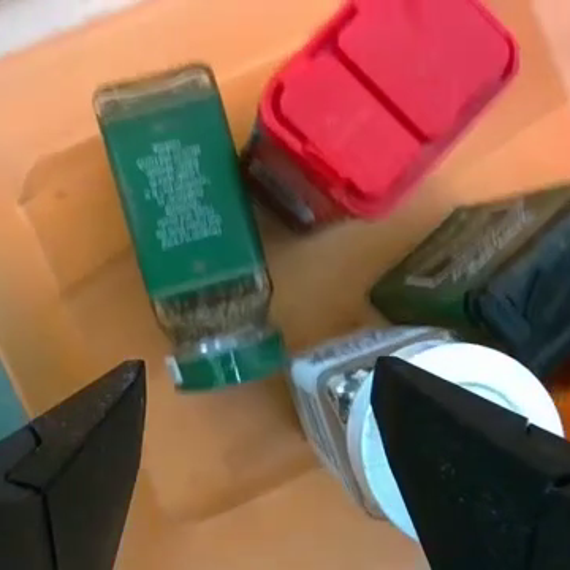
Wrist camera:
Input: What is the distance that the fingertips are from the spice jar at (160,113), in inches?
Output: 3.6 inches, roughly.
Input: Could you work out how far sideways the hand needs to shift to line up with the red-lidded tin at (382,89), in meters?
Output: Approximately 0.030 meters right.
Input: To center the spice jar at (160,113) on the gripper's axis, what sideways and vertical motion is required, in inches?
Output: The gripper should go 1.1 inches left and 2.1 inches up.
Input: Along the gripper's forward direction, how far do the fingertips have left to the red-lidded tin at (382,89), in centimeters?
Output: The red-lidded tin at (382,89): 3.6 centimeters.
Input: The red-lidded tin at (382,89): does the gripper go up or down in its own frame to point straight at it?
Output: You'd move up.
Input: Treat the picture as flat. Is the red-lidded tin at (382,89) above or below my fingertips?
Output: In the picture, the red-lidded tin at (382,89) is above the fingertips.
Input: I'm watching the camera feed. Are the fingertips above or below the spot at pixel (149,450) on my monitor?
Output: In the picture, the fingertips are above the spot at pixel (149,450).
